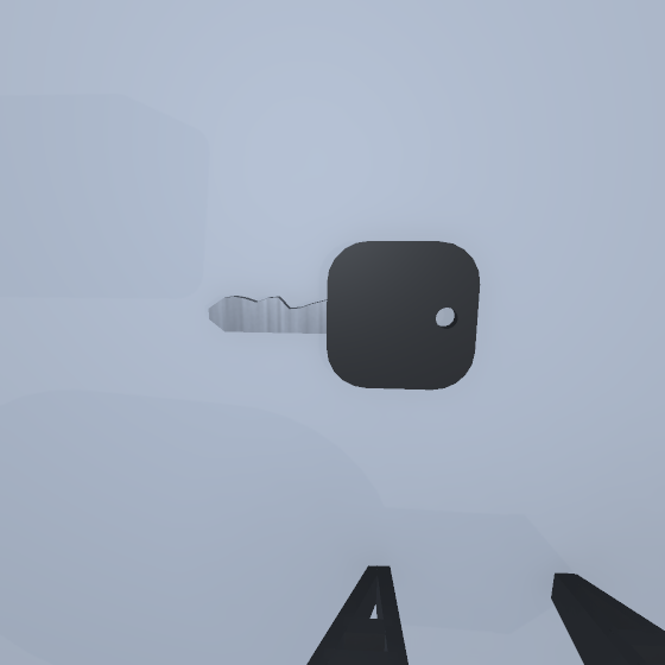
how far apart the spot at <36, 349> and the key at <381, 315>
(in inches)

As the crow flies, the spot at <36, 349> to the key at <381, 315> is 2.8 inches.

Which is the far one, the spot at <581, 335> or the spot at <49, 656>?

From the camera's viewpoint, the farther of the spot at <581, 335> and the spot at <49, 656> is the spot at <49, 656>.

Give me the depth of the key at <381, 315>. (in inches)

The range from the camera to the key at <381, 315> is 3.1 inches.

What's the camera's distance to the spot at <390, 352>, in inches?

The estimated depth of the spot at <390, 352> from the camera is 3.1 inches.

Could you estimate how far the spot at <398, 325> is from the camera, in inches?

The distance between the camera and the spot at <398, 325> comes out to 3.1 inches.

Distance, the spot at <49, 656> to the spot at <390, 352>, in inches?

The 3D distance between the spot at <49, 656> and the spot at <390, 352> comes to 4.5 inches.

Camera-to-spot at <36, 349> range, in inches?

In camera coordinates, the spot at <36, 349> has a depth of 3.5 inches.

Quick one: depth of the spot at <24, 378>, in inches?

The spot at <24, 378> has a depth from the camera of 3.5 inches.

